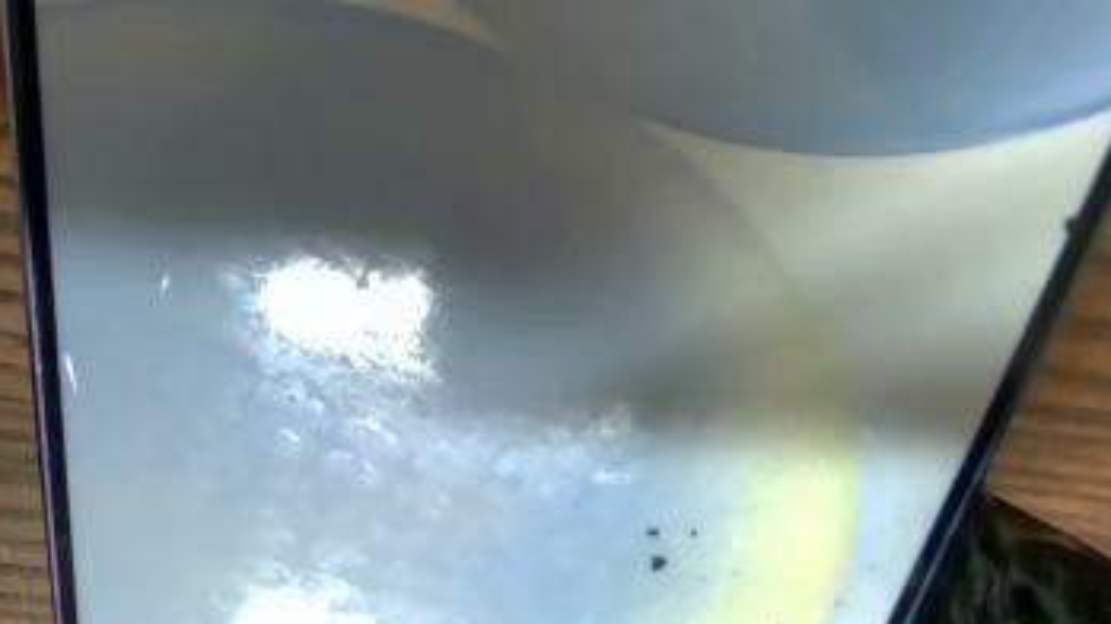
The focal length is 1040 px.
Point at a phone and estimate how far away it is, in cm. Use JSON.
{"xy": [587, 84], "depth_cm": 7.3}
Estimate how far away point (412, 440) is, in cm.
8.7
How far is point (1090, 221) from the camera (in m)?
0.081
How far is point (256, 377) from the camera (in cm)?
8.5
